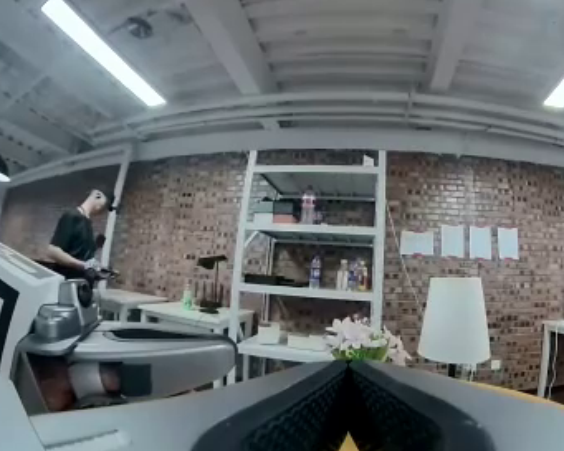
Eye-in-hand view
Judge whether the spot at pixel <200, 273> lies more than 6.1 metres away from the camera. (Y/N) N
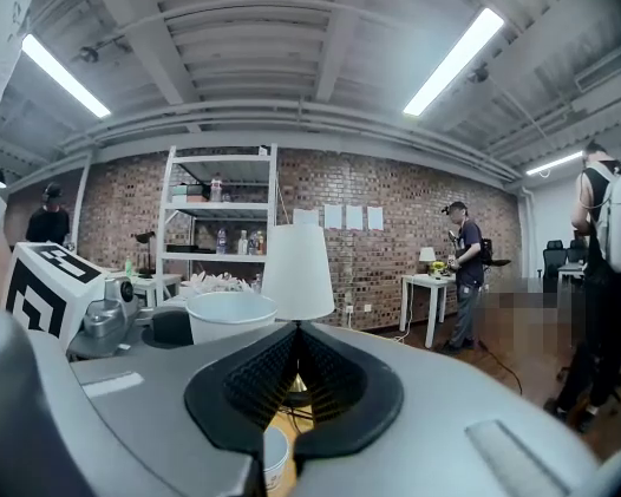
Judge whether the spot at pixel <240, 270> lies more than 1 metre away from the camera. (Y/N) Y
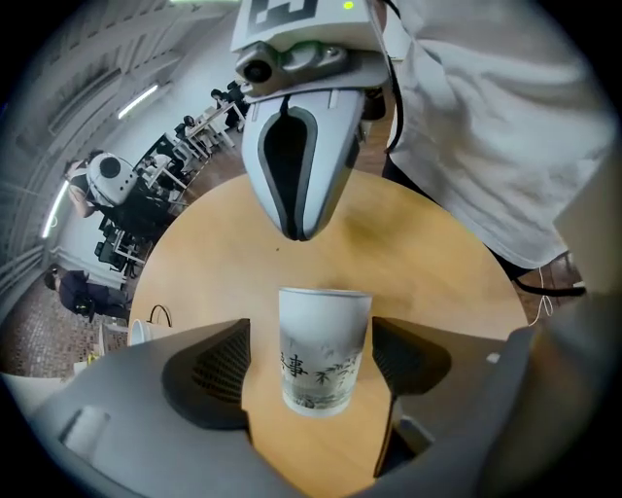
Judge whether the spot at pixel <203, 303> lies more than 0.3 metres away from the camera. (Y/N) N
